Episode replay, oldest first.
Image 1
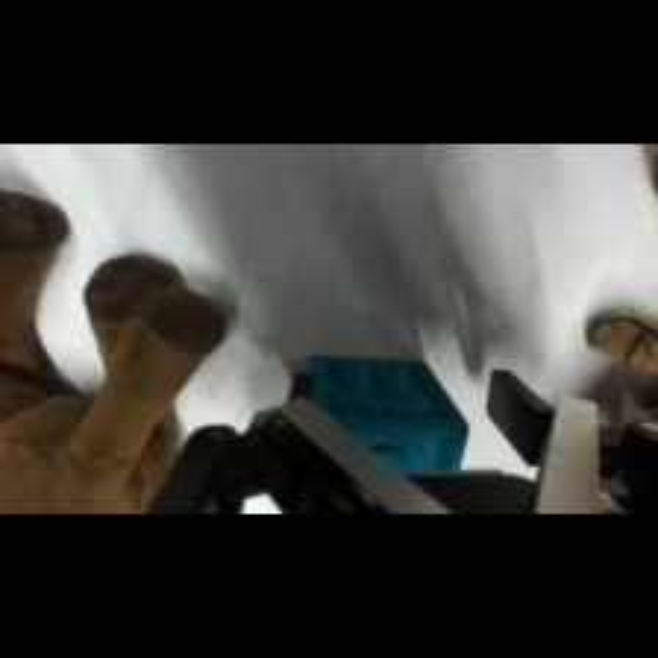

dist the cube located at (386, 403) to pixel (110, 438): 10.2 centimetres
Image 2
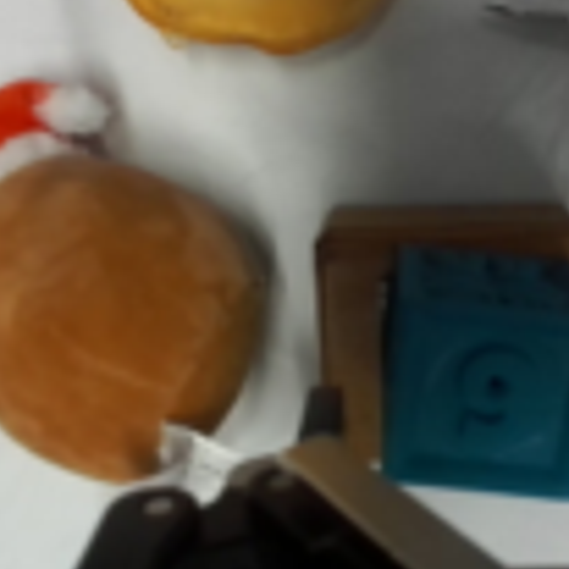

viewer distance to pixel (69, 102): 22.9 centimetres
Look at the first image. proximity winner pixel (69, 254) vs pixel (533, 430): pixel (533, 430)
